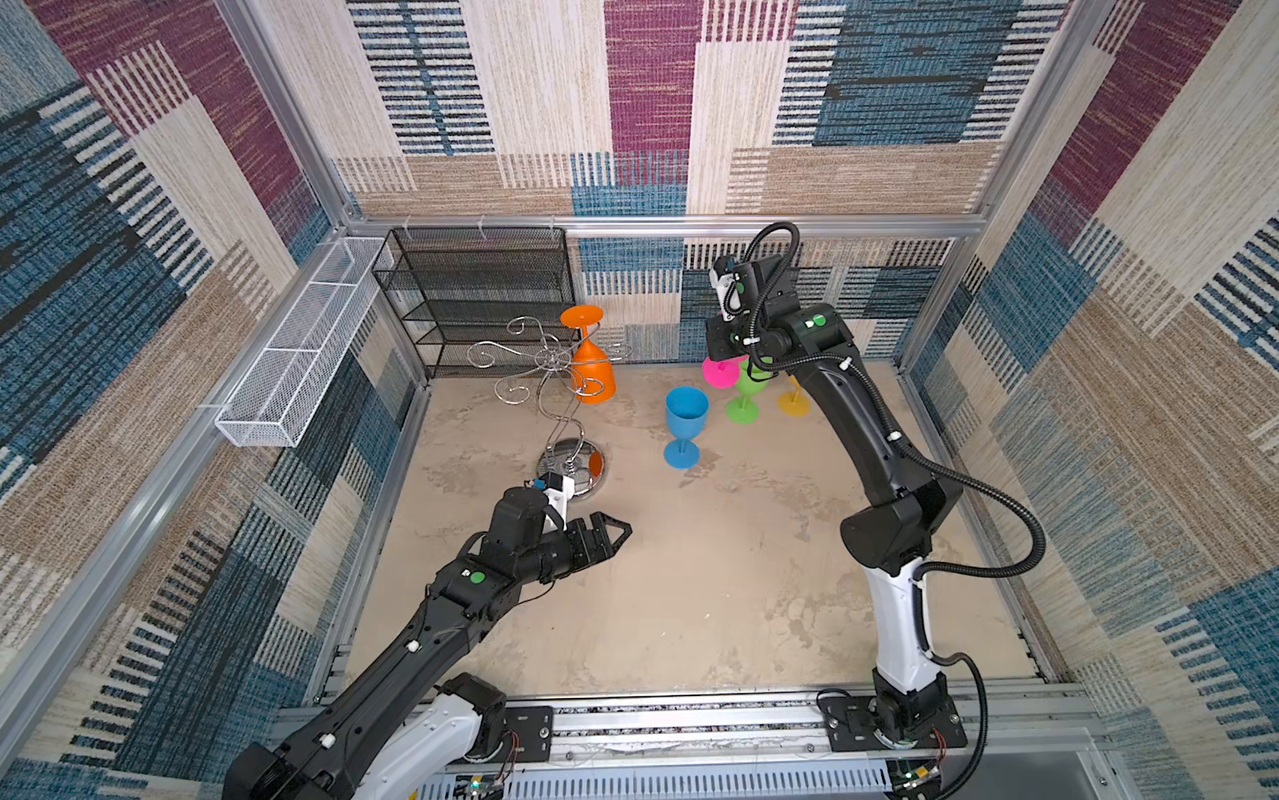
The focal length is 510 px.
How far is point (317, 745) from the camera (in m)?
0.41
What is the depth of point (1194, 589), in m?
0.62
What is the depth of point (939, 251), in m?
1.07
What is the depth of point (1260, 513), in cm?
55.1
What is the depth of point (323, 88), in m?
0.79
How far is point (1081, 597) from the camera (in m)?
0.79
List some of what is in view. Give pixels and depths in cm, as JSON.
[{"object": "orange plastic wine glass", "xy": [593, 377], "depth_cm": 93.6}, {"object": "aluminium front rail frame", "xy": [756, 749], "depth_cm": 73.7}, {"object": "white wire mesh basket", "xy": [278, 399], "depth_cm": 71.8}, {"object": "chrome wire wine glass rack", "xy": [555, 364], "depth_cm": 79.7}, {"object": "black wire shelf rack", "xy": [469, 301], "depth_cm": 112.2}]
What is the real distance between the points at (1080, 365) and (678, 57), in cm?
77.5
